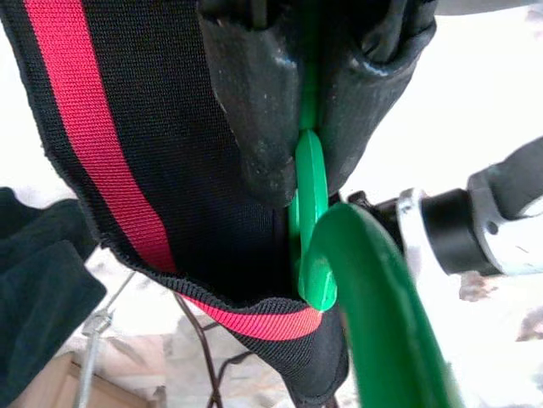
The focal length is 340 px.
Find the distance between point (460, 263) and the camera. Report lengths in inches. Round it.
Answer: 8 inches
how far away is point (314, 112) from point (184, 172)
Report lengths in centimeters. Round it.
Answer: 6 centimeters
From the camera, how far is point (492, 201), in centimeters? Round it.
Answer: 20 centimeters
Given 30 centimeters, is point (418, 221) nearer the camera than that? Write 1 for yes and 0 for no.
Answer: 1
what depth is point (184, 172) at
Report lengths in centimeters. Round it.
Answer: 11 centimeters
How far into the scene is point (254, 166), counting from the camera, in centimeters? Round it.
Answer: 7 centimeters
